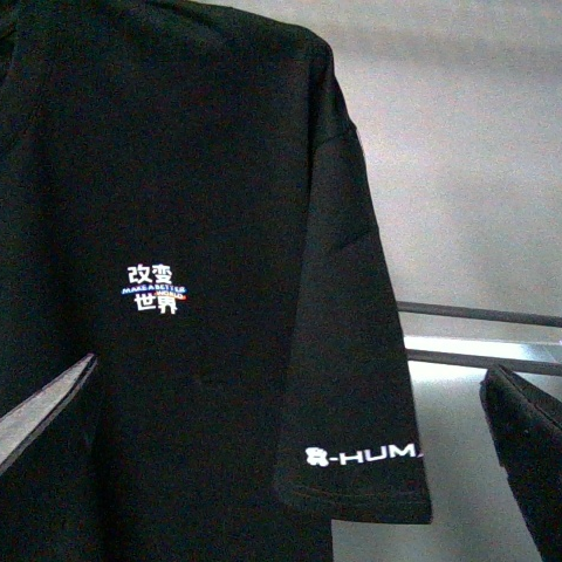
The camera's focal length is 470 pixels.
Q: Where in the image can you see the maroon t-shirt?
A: no maroon t-shirt in this image
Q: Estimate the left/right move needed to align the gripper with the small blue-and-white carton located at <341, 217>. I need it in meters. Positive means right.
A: small blue-and-white carton not visible
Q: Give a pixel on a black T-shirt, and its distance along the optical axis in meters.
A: <165, 176>, 0.280 m
